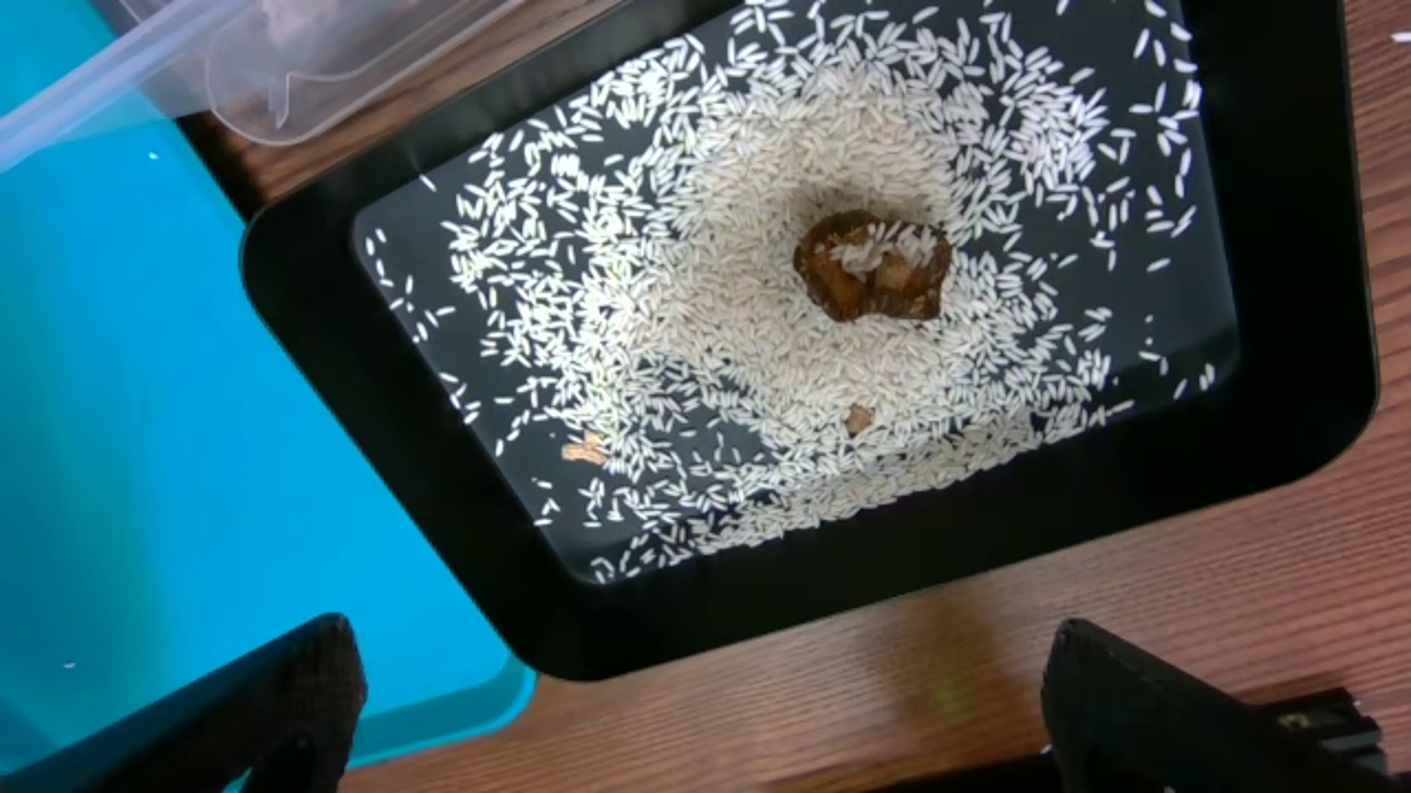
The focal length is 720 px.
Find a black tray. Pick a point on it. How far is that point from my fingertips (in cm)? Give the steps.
Where the fingertips would meet: pixel (697, 656), depth: about 9.5 cm
Black tray: pixel (1301, 331), depth: about 20.1 cm
Ahead = object depth - fingertip depth = 20.1 - 9.5 = 10.6 cm
Right of the fingertips: about 17.1 cm
Down from the fingertips: about -5.2 cm
Straight-line distance = sqrt(ahead^2 + right^2 + down^2) = sqrt(10.6^2 + 17.1^2 + (-5.2)^2) = 20.8 cm
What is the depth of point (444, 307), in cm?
23.9
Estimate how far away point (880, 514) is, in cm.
25.9
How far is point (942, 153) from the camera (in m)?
0.20
